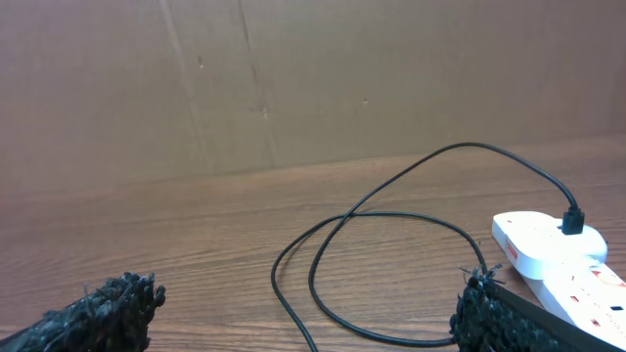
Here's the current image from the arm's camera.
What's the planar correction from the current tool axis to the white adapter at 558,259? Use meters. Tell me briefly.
Shift 0.205m right and 0.102m down.
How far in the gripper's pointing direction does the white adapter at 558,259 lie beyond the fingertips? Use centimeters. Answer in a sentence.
The remaining forward travel before the fingers are even with the white adapter at 558,259 is 13.8cm.
